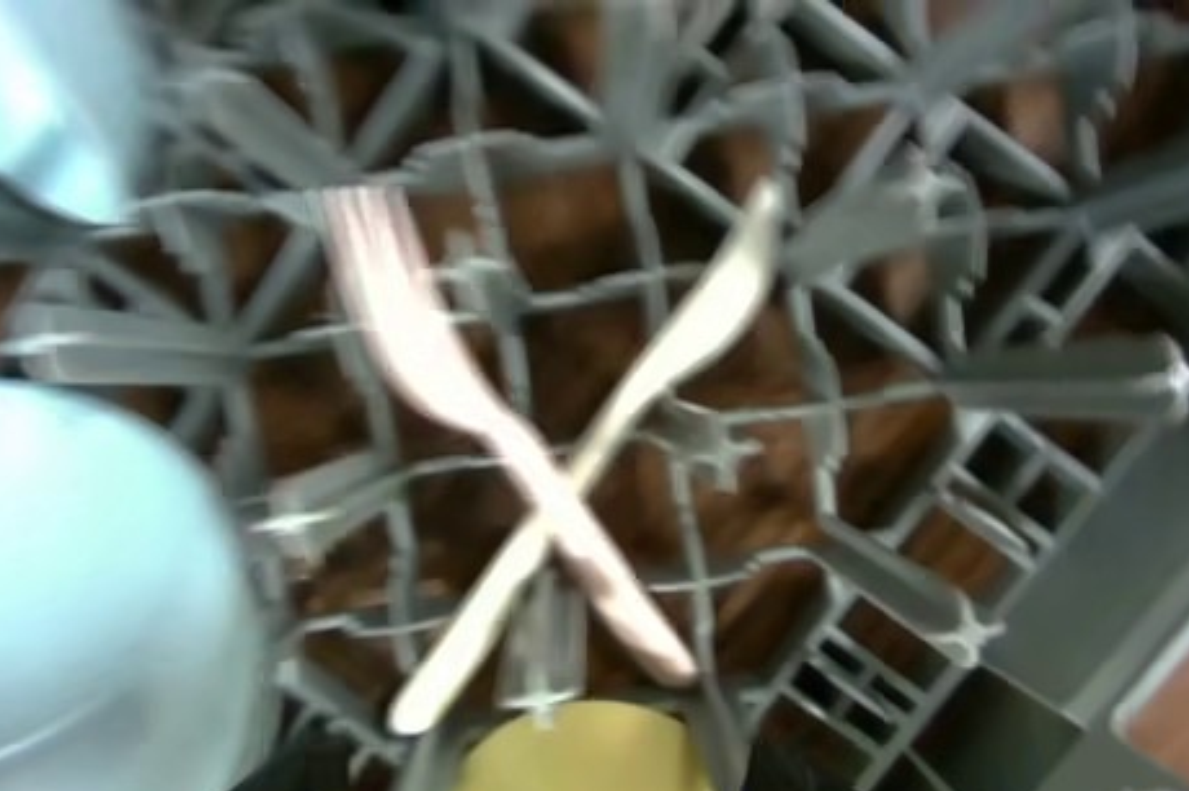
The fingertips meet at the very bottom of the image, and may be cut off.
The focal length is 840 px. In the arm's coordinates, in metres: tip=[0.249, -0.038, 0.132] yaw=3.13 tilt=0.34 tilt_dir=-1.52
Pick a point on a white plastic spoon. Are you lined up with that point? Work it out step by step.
White plastic spoon: at (696, 339)
Where the gripper would land: (558, 550)
Offset right in the picture ~ 0.033 m
Offset up in the picture ~ 0.054 m
Picture right, in the arm's axes = (cos(yaw), sin(yaw)) = (cos(3.13), sin(3.13)) = (-1.000, 0.012)
Picture up, in the arm's axes = (-sin(yaw), cos(yaw)) = (-0.012, -1.000)
Move = offset right * picture right + offset up * picture up = 0.033 * (-1.000, 0.012) + 0.054 * (-0.012, -1.000) = (-0.034, -0.054) m
Target = tip + move = (0.249, -0.038) + (-0.034, -0.054) = (0.215, -0.092) m
Length of the move = sqrt((-0.034)**2 + (-0.054)**2) = 0.064 m
Lined up (within 0.02 m)? 0.064 >= 0.02, so no
